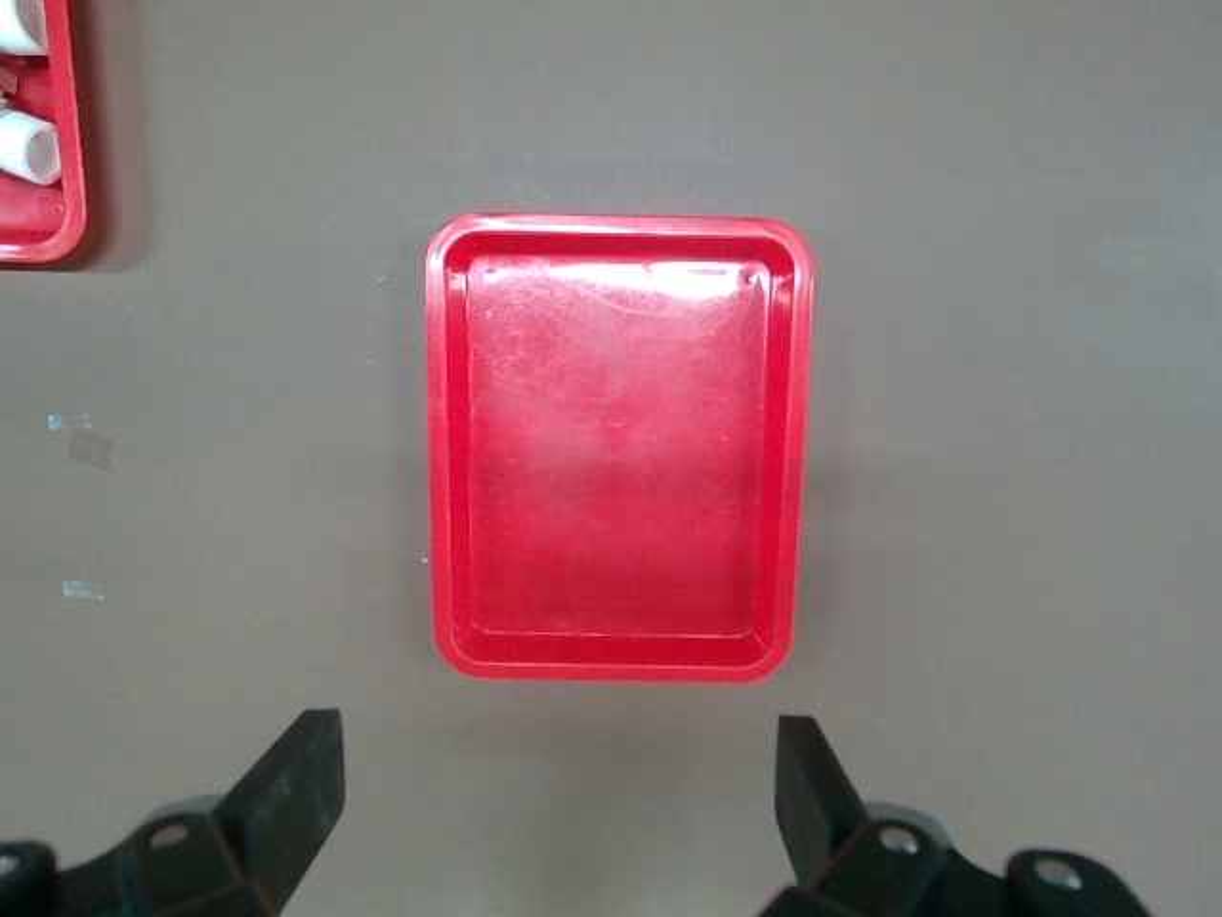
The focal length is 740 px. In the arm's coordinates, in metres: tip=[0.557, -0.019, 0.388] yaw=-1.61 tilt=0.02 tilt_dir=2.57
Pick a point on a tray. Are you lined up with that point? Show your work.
Tray: at (621, 358)
Where the gripper would land: (601, 471)
Gap right in the picture: about 0.016 m
Gap up in the picture: about 0.083 m
Picture right, in the arm's axes = (cos(yaw), sin(yaw)) = (cos(-1.61), sin(-1.61)) = (-0.039, -0.999)
Picture up, in the arm's axes = (-sin(yaw), cos(yaw)) = (0.999, -0.039)
Move = gap right * picture right + gap up * picture up = 0.016 * (-0.039, -0.999) + 0.083 * (0.999, -0.039) = (0.082, -0.019) m
New position = tip + move = (0.557, -0.019) + (0.082, -0.019) = (0.639, -0.038) m
Distance to move = sqrt(0.082^2 + (-0.019)^2) = 0.084 m
Lined up (within 0.02 m)? 0.084 >= 0.02, so no
